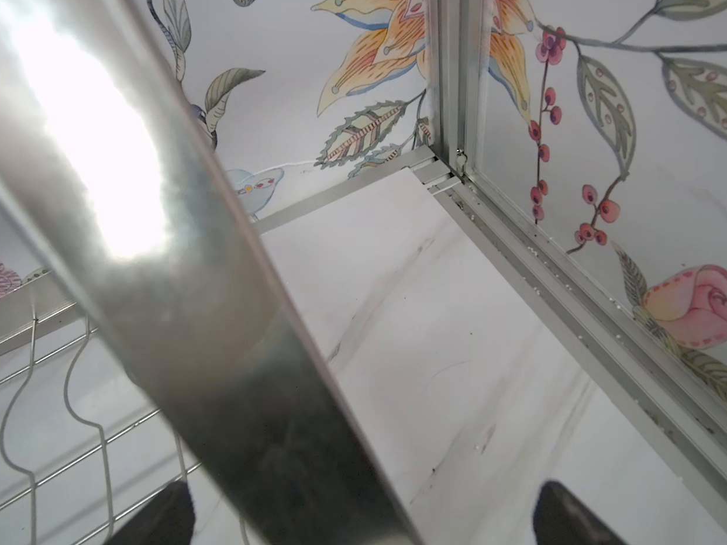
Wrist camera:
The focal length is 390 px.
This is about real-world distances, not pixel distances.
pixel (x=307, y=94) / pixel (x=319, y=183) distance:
3.2 in
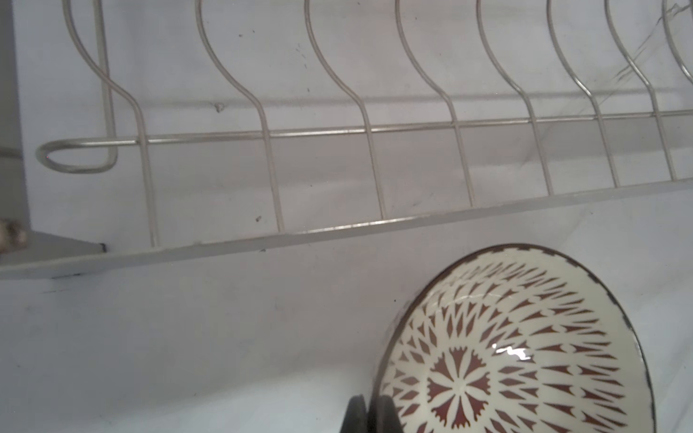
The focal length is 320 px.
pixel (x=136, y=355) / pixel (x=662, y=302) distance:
11.5 in
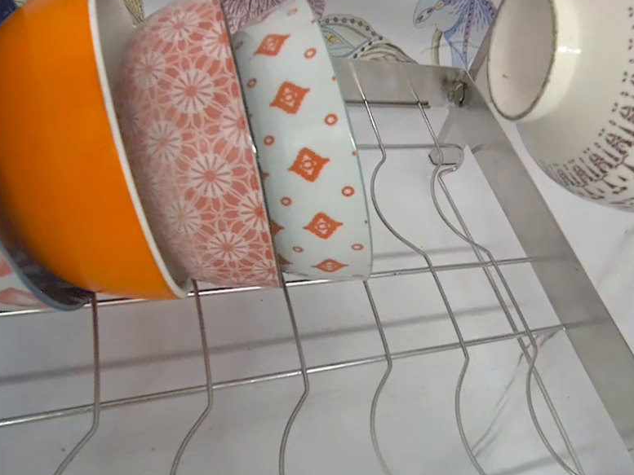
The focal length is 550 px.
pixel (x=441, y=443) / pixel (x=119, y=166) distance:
7.4 in
